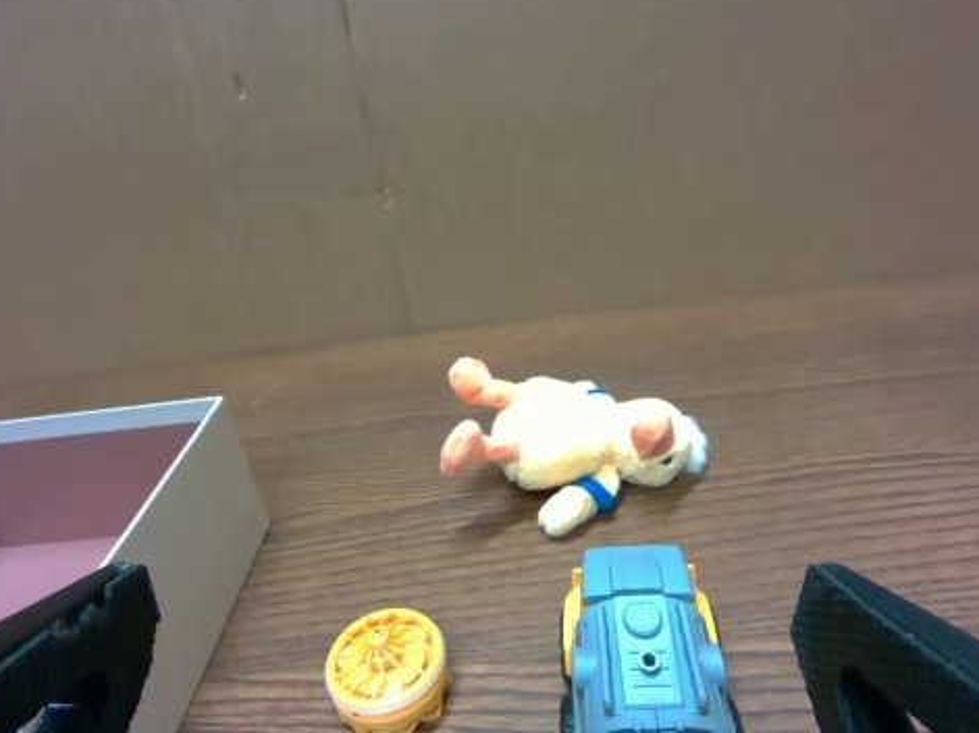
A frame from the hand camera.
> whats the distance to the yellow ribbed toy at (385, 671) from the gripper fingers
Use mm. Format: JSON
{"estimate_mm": 212}
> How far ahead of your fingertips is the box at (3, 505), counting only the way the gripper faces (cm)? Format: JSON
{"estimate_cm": 26.8}
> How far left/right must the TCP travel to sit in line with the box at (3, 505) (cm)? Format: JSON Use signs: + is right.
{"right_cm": -29.1}
